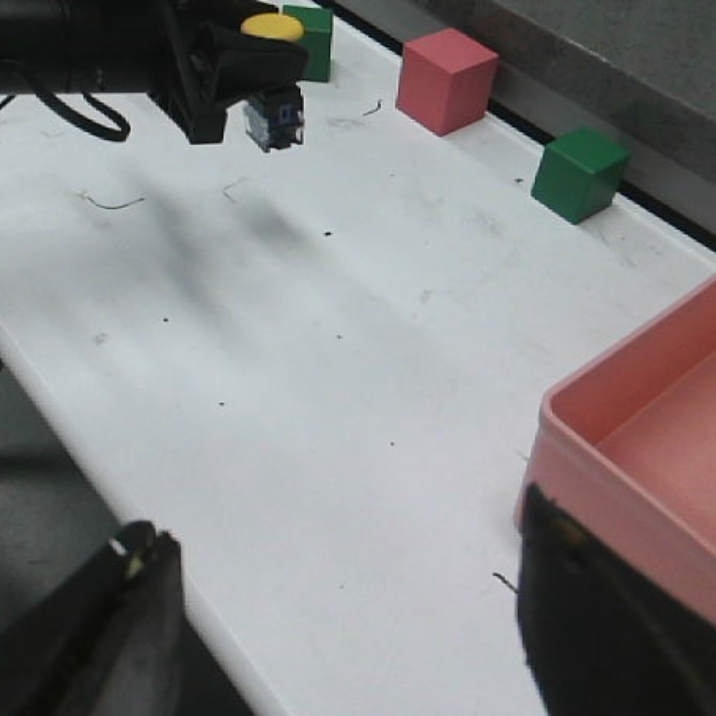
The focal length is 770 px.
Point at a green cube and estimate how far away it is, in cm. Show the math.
Location: (581, 169)
Opposite edges: (559, 212), (598, 133)
Size in the image = √((598 − 559)² + (212 − 133)²) = 88 px
Actual size ≈ 6.7 cm
Distance = focal length × actual size / size in the image = 770 × 6.7 / 88 = 58.6 cm
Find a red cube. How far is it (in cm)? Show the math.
Location: (446, 82)
Opposite edges: (401, 70), (490, 93)
Size in the image = √((490 − 401)² + (93 − 70)²) = 92 px
Actual size ≈ 8.1 cm
Distance = focal length × actual size / size in the image = 770 × 8.1 / 92 = 67.8 cm
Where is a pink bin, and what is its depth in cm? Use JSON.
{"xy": [686, 447], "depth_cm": 48.0}
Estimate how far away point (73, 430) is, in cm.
46.3
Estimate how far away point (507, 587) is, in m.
0.418
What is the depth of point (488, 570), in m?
0.423
